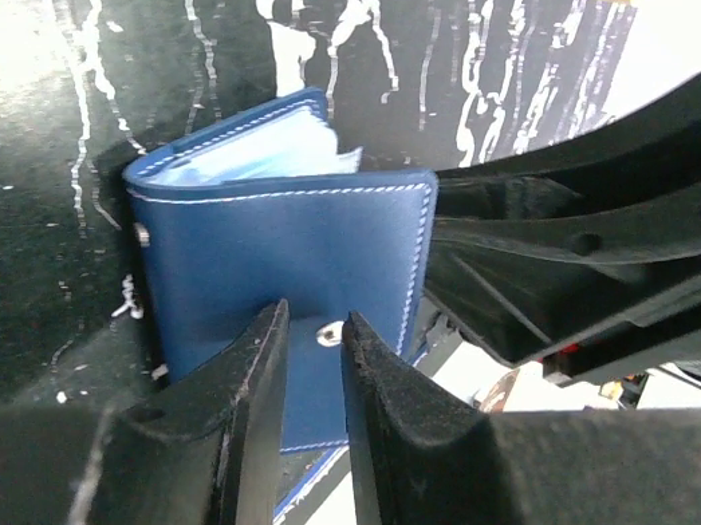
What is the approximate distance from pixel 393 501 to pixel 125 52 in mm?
106

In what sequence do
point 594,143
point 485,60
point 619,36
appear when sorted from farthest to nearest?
1. point 619,36
2. point 485,60
3. point 594,143

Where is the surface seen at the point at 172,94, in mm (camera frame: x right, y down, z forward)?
(-44, -42, 126)

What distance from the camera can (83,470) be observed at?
0.109 feet

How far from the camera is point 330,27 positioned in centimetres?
16.5

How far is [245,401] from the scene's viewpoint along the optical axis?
0.083 meters

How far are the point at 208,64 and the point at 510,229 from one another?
105mm

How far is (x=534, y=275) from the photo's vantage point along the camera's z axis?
18.5 centimetres

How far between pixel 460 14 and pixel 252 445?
21.2cm

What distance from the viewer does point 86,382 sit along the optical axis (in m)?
0.143

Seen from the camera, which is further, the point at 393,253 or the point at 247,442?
the point at 393,253

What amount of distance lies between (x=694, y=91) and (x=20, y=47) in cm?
18.2

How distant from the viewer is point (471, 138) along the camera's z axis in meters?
0.308

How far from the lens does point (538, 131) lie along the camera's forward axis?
1.381 ft

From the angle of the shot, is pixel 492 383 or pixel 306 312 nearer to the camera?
pixel 306 312

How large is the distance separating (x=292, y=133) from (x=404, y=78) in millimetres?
80

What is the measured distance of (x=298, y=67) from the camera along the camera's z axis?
160mm

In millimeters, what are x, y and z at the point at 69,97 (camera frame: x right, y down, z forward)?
(-59, -35, 105)

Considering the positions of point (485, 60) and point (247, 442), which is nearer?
point (247, 442)

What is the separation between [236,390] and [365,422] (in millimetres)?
22

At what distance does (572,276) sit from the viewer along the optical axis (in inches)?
7.04

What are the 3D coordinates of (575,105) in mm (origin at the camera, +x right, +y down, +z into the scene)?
(208, -146, 493)

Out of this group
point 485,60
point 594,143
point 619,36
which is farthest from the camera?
point 619,36
